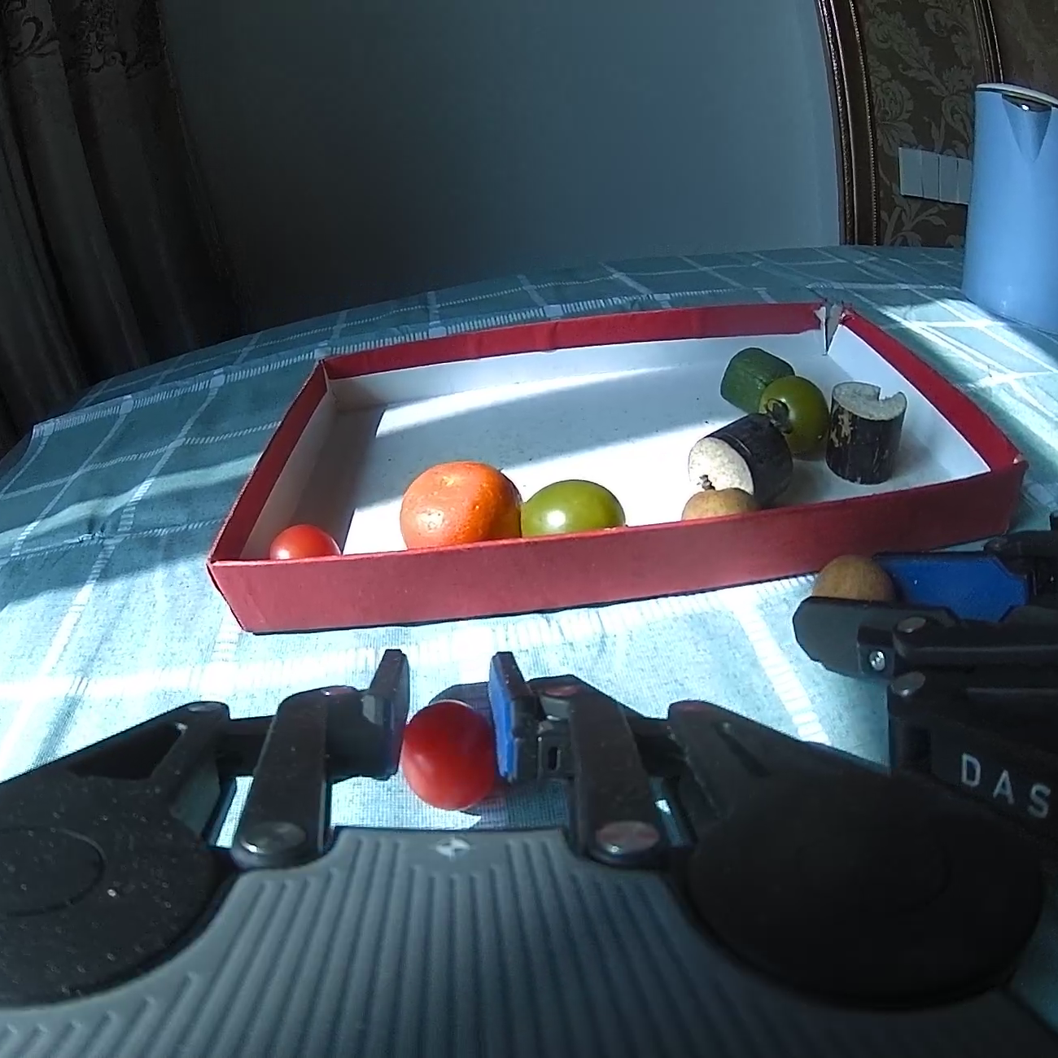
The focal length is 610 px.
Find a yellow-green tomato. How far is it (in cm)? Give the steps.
Pixel: (572, 509)
Edge pixels: (522, 511), (618, 502)
Apparent size = √((618 - 522)² + (511 - 502)²) = 96 px
True size ≈ 3.2 cm
Depth = focal length · true size / apparent size = 610 · 3.2 / 96 = 20.3 cm
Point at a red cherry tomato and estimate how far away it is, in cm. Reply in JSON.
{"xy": [450, 766], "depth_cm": 12.7}
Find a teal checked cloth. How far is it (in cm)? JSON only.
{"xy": [62, 587], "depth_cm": 25.8}
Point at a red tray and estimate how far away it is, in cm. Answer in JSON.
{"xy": [615, 562], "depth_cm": 17.9}
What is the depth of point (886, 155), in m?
0.70
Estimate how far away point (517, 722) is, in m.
0.11
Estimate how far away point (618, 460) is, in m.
0.26
